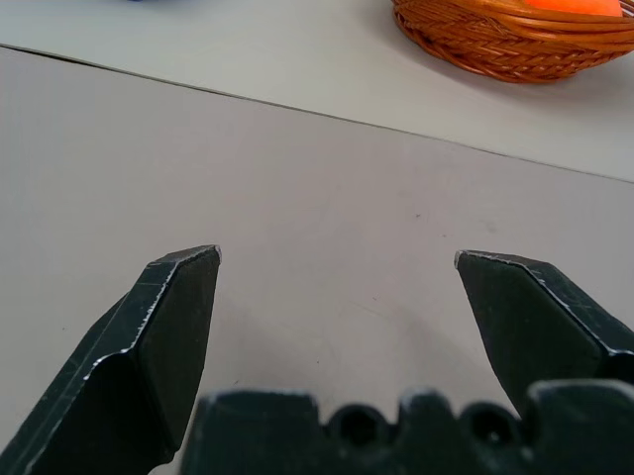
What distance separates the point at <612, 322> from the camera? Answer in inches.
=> 2.5 inches
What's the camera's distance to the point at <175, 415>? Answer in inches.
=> 2.6 inches
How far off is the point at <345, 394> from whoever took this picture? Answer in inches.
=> 5.1 inches
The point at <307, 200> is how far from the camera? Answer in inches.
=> 7.6 inches
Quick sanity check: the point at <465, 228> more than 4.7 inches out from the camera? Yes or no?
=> Yes
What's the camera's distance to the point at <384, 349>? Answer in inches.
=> 5.6 inches
